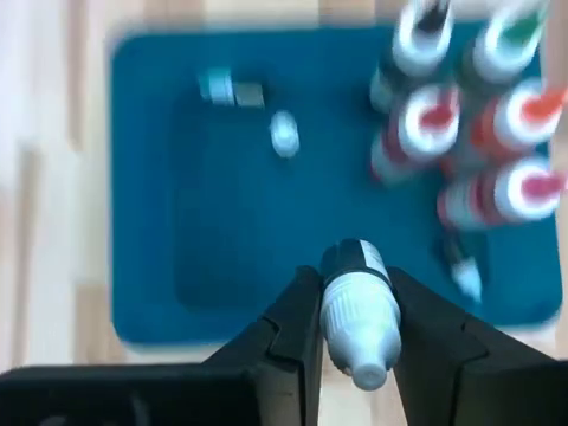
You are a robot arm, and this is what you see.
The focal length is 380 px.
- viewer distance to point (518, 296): 9.4 in
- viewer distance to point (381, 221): 11.0 in
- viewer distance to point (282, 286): 11.1 in
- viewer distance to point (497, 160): 8.2 in
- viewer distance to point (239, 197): 11.4 in
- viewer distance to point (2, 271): 11.7 in
